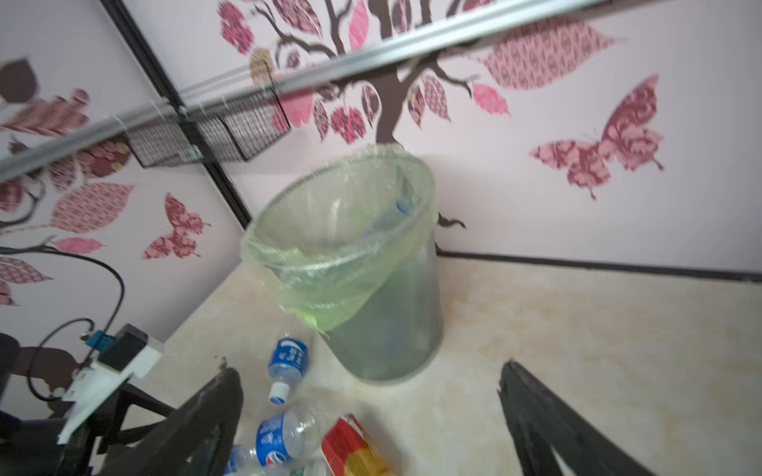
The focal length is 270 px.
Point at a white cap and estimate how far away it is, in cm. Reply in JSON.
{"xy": [279, 392], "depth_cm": 43.5}
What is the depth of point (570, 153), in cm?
46.1
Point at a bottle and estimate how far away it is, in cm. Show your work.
Position in the image: (287, 365)
Opposite edges: (270, 357), (304, 371)
Span in the image = sqrt((304 - 270)^2 + (371 - 357)^2) = 37 px
Physical span: about 6.3 cm
Distance = focal length * physical span / span in the image = 270 * 6.3 / 37 = 46.0 cm
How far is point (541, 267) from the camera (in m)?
0.527
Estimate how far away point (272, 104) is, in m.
0.585
